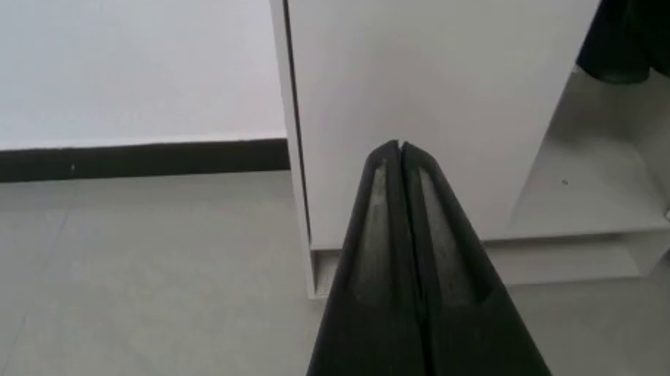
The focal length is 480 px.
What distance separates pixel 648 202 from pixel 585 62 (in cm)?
30.0

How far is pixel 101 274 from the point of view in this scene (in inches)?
31.60

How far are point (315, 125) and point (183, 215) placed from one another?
470 millimetres

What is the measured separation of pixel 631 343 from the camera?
2.383 ft

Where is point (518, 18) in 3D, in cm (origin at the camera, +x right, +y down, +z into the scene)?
(16.3, -15.1, 40.7)

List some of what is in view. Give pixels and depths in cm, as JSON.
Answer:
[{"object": "closed door", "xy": [451, 41], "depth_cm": 42.1}]

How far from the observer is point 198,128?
85.3cm

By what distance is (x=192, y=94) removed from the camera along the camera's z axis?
80.3 cm

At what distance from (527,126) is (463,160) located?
0.08 metres

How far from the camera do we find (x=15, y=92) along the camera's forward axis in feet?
2.57

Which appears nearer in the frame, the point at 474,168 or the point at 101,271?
the point at 474,168

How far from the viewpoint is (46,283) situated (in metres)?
0.79

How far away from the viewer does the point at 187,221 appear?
85.7 cm

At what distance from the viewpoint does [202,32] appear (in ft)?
2.38

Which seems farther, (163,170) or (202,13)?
(163,170)

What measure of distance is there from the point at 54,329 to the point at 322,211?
488 millimetres

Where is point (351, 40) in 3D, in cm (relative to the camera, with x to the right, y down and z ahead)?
(1.4, -13.1, 41.4)

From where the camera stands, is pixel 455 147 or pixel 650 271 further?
pixel 650 271
